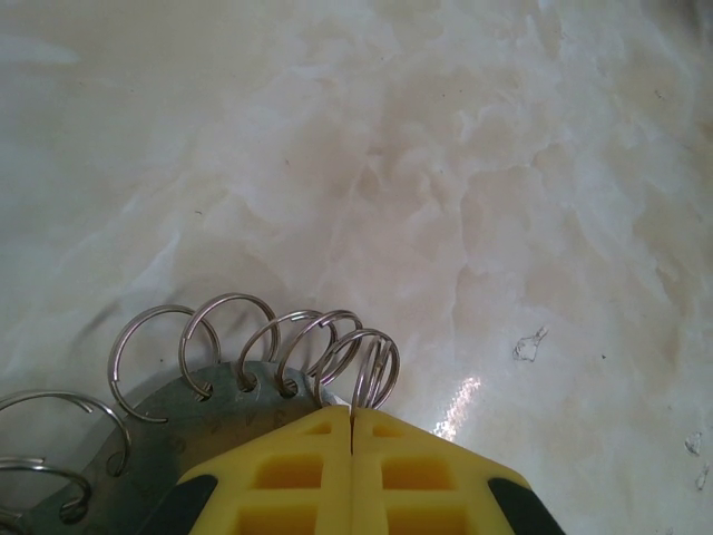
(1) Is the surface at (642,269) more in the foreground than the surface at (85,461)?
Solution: no
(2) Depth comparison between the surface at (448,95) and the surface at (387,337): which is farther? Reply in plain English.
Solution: Of the two, the surface at (448,95) and the surface at (387,337), the farther is the surface at (448,95).
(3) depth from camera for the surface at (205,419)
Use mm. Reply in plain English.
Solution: Seen from the camera, the surface at (205,419) lies at a depth of 92mm.
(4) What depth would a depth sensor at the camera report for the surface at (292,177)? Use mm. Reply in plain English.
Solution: The depth of the surface at (292,177) is 116mm.
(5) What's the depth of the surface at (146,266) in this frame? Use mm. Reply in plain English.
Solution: In camera coordinates, the surface at (146,266) has a depth of 97mm.
